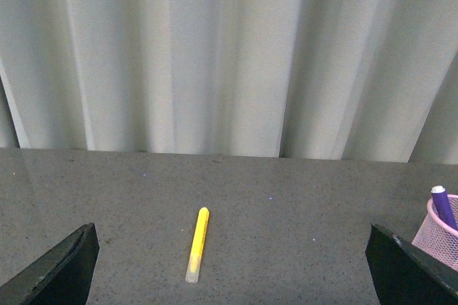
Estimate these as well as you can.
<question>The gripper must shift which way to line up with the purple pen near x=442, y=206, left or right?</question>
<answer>Hmm, right.</answer>
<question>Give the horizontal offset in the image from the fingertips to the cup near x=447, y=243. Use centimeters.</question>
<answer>About 27.6 centimeters right.</answer>
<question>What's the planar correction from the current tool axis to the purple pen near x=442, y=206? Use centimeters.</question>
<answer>Shift 28.4 centimeters right and 17.0 centimeters down.</answer>
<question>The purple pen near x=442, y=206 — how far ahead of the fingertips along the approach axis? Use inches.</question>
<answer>Something like 9.6 inches.</answer>
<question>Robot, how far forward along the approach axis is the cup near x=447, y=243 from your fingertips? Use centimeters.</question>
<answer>Roughly 20.7 centimeters ahead of the tips.</answer>
